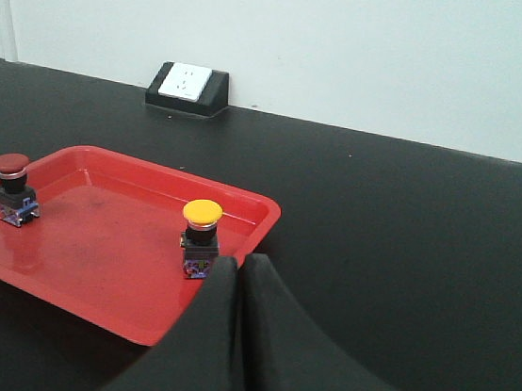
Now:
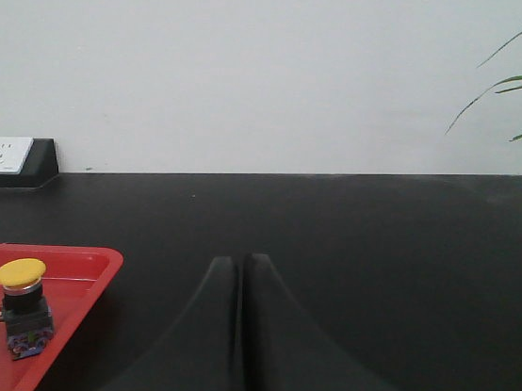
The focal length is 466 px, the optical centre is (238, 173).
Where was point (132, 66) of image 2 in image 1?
[315, 12]
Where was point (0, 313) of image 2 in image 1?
[182, 239]
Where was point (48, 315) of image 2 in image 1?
[217, 250]
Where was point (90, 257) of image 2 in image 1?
[253, 203]
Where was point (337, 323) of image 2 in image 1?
[480, 331]
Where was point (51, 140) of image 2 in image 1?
[227, 74]
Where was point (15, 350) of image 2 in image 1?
[188, 271]
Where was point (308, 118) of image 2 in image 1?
[495, 94]
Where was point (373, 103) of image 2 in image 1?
out of view
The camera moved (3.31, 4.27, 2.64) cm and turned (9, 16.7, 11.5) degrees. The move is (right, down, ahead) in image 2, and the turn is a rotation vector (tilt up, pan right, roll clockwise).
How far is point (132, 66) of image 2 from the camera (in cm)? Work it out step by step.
In image 1: (315, 12)
Lens distortion: small
With the camera's turn undone = (315, 12) rotated by (-9, -16.7, -11.5) degrees = (153, 92)
Parallax in y = 92 - 66 = 26 px
Pixels from centre = 92 - 173 = -81 px
Depth = (focal length × move down - pixels from centre × move ahead) / parallax = (466 × 4.27 - (-81) × 2.64) / 26 = (1989.82 - (-213.84)) / 26 = 2203.66 / 26 = 84.8 cm
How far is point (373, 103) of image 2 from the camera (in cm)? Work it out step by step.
In image 1: out of view, so can't triangulate
Depth ≈ 84.7 cm
